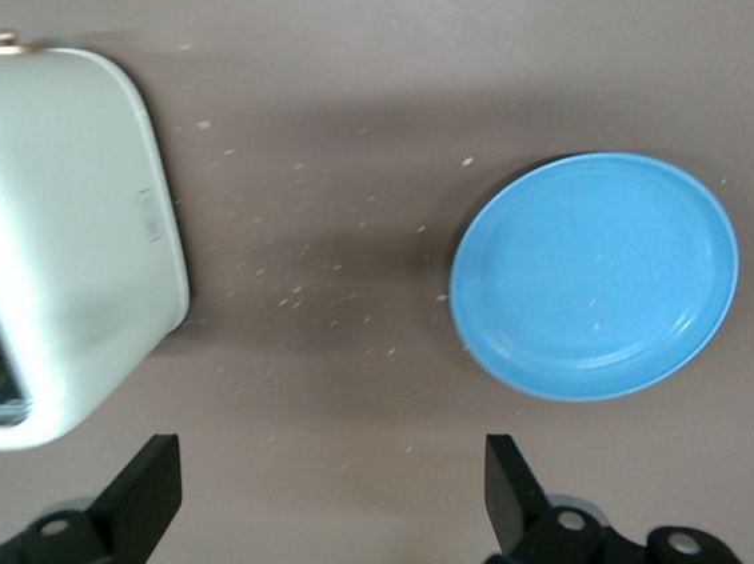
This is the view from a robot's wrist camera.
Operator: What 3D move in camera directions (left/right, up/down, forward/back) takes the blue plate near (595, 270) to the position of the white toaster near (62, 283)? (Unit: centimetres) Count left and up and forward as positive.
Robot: 34.1, -0.3, -10.5
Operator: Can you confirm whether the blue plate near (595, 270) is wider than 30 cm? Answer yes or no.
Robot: No
